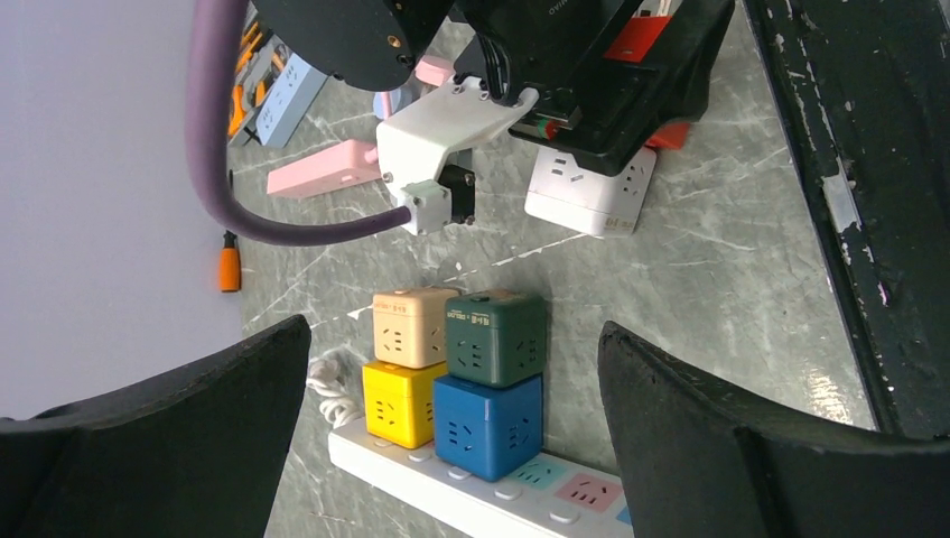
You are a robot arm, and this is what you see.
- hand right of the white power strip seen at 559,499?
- Nope.
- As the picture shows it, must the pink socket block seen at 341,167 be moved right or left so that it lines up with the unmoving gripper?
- Right.
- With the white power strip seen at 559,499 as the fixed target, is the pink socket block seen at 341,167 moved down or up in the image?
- Down.
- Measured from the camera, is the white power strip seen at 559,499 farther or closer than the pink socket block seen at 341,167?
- Closer.
